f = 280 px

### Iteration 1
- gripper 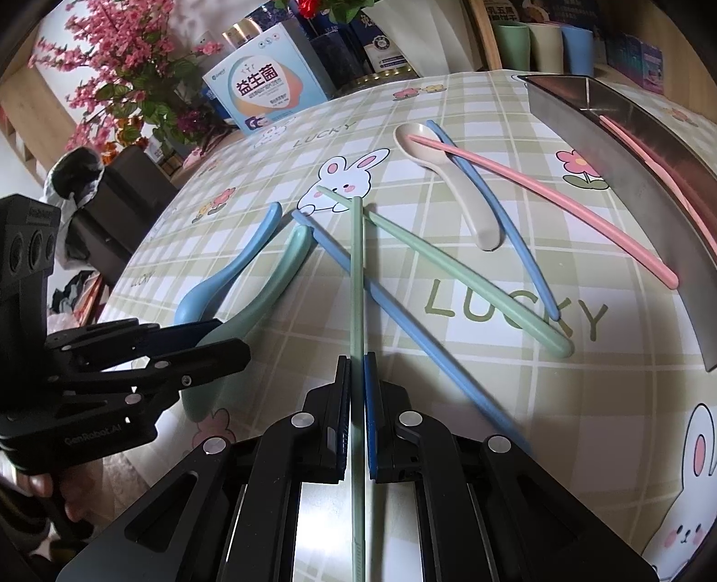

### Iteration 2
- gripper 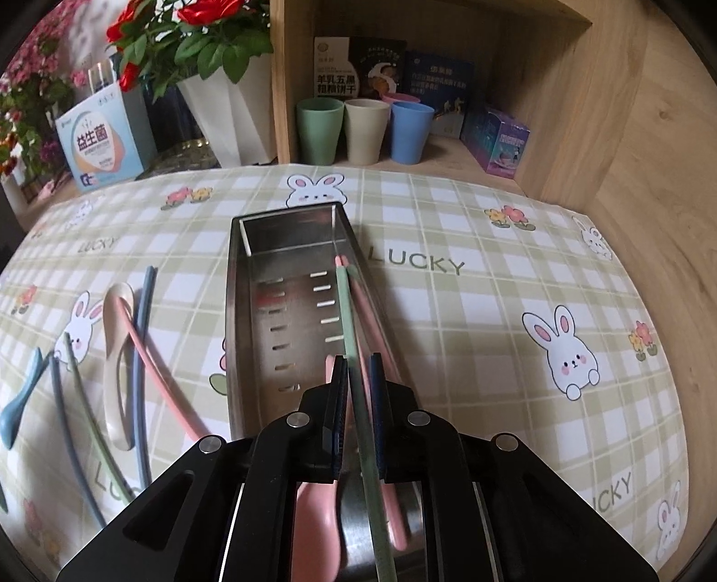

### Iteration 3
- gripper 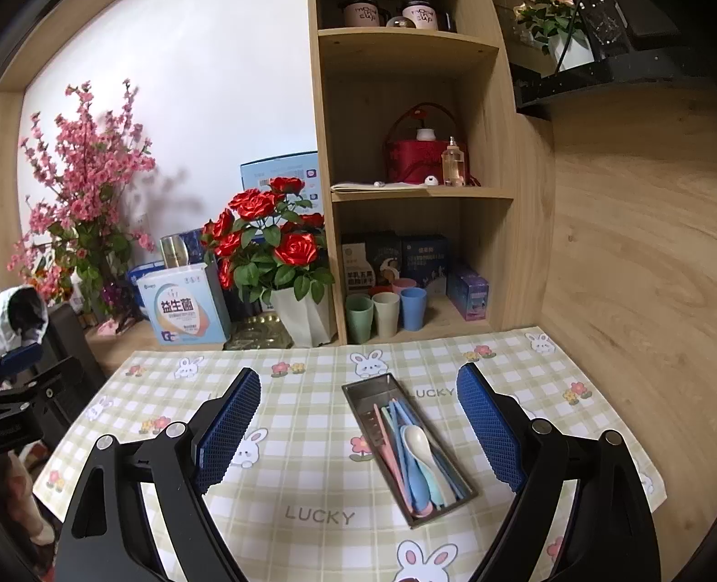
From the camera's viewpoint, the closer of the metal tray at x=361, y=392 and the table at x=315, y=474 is the table.
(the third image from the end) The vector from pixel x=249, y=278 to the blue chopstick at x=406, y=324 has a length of 0.134 m.
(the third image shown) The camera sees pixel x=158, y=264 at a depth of 0.898 m.
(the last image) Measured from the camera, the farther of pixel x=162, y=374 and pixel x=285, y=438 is pixel x=162, y=374.
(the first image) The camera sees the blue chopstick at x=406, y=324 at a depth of 0.130 m.
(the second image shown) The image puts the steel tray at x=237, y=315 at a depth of 0.166 m.
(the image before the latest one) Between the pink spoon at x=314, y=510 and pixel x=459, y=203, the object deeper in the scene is pixel x=459, y=203.
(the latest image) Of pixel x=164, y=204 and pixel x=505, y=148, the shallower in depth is pixel x=505, y=148.
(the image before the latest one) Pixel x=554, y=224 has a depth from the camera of 0.335 m.
